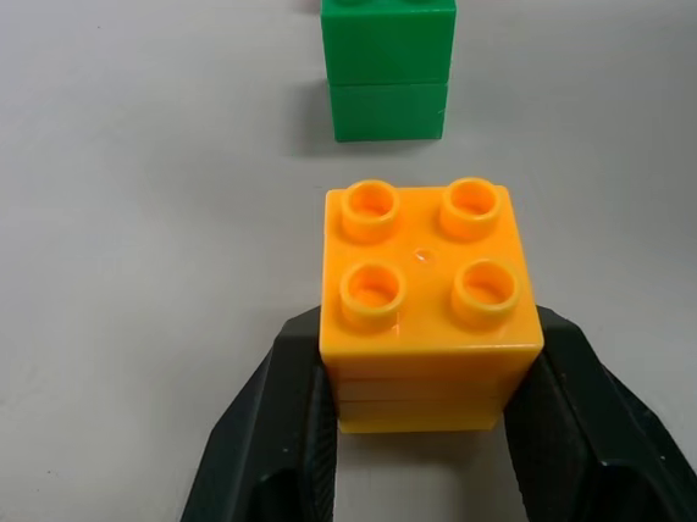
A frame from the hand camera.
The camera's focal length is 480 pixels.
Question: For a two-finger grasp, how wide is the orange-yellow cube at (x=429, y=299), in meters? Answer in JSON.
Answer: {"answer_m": 0.033}

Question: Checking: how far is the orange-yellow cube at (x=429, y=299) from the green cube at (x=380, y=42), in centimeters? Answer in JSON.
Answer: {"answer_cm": 8.1}

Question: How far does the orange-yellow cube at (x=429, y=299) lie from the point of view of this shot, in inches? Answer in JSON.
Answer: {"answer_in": 2.9}

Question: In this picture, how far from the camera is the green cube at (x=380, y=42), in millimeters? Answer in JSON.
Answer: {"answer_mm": 121}

